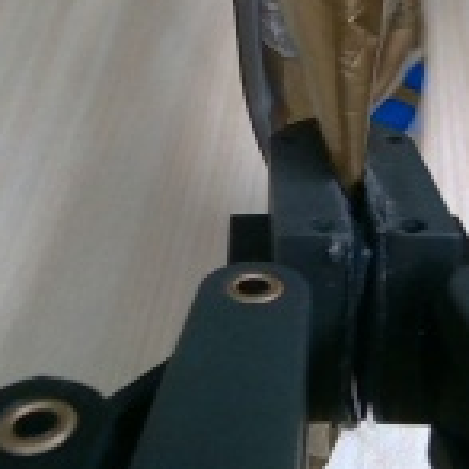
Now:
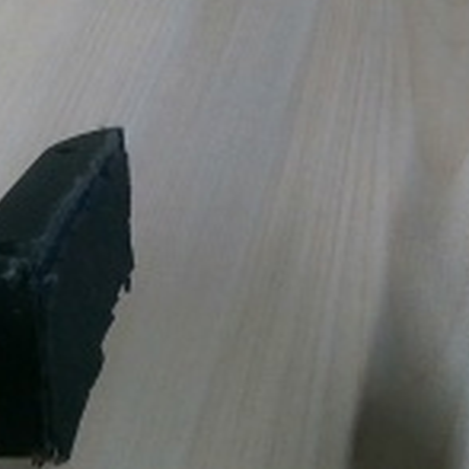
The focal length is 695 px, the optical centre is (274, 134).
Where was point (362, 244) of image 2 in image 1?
out of view
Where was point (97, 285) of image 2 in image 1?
on the gripper
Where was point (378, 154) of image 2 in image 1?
out of view
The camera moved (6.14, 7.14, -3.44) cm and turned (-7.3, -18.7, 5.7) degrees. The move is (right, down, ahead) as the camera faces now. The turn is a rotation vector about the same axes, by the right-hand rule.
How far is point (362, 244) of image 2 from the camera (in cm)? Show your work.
Match in image 1: out of view, so can't triangulate
Estimated depth ≈ 14.6 cm
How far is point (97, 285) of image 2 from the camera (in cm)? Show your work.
Match in image 1: it moves with the camera, so can't triangulate
Estimated depth ≈ 8.5 cm
